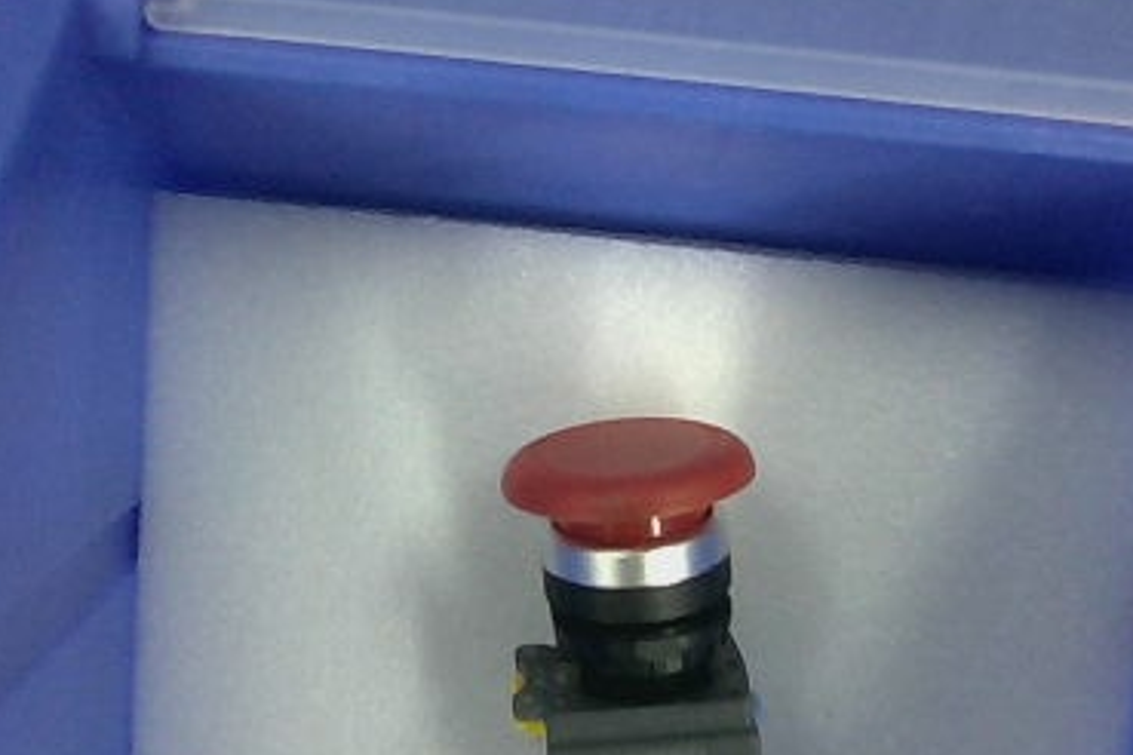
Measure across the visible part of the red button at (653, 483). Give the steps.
Real size ≈ 3.7 cm
Edges: (502, 483), (747, 483)
Size in the image = 747 − 502 = 245 px
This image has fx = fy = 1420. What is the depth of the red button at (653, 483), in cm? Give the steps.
Distance from the camera = focal length × real size ÷ size in the image = 1420 × 3.7 ÷ 245 = 21.4 cm
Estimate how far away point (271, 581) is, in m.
0.237
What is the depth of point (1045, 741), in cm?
25.0
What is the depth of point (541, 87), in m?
0.190
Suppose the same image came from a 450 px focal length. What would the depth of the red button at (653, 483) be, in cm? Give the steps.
Distance from the camera = focal length × real size ÷ size in the image = 450 × 3.7 ÷ 245 = 6.8 cm
